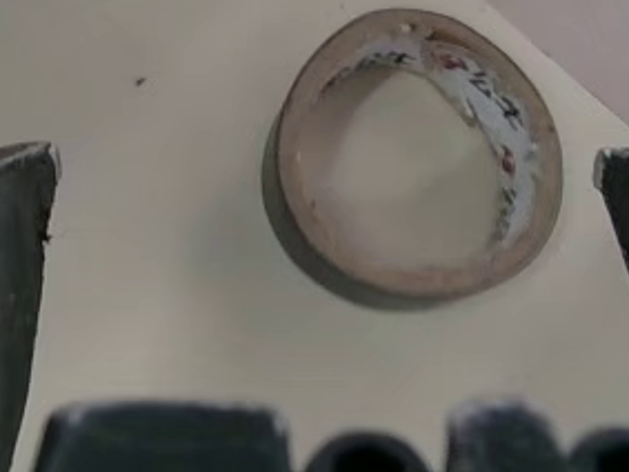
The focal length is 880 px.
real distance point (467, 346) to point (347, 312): 2.4 cm
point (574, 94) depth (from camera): 19.1 cm
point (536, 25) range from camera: 19.3 cm
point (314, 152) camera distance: 17.0 cm
